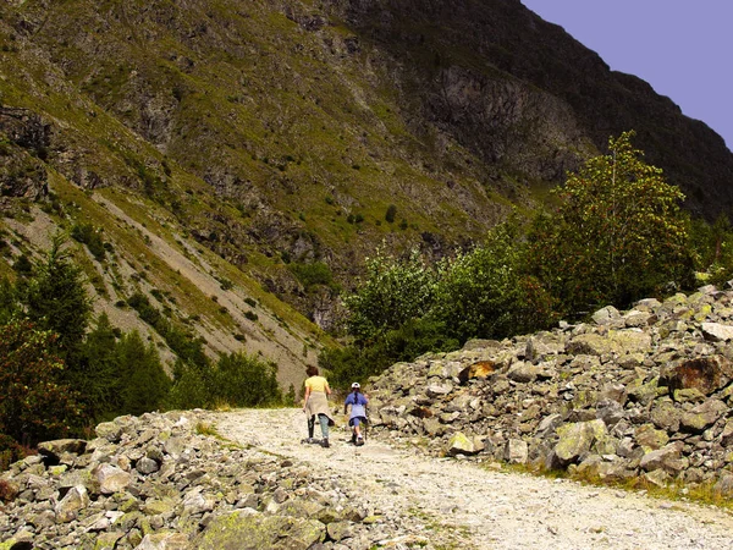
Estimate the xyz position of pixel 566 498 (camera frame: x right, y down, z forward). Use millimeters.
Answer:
(4438, 4953, 13508)

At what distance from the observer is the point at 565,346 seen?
23.0m

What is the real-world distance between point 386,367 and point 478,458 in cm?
1833

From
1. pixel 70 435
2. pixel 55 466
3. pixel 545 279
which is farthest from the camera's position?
pixel 545 279

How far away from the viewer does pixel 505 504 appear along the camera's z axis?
42.8 ft

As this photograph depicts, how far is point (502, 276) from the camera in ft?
133

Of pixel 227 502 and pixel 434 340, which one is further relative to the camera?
pixel 434 340

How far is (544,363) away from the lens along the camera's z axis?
871 inches

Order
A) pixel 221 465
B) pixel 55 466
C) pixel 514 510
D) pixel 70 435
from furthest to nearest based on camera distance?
pixel 70 435
pixel 55 466
pixel 221 465
pixel 514 510

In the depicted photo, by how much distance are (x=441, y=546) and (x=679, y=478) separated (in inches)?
272

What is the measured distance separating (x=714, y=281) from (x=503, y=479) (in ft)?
82.3

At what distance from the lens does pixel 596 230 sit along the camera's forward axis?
132ft

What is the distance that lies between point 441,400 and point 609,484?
8.98 m

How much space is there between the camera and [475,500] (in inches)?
524

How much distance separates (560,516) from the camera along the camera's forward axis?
1220cm

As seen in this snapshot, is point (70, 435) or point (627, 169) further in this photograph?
point (627, 169)

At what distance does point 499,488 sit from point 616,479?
287cm

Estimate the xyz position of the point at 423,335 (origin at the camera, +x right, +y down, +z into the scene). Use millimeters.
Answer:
(3451, 3674, 36938)

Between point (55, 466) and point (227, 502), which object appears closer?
point (227, 502)

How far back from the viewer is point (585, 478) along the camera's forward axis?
15.2 meters

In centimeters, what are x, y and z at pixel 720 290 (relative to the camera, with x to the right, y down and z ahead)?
(1694, 73, 2912)

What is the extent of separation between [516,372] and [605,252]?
2037cm

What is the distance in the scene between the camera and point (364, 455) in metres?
18.5
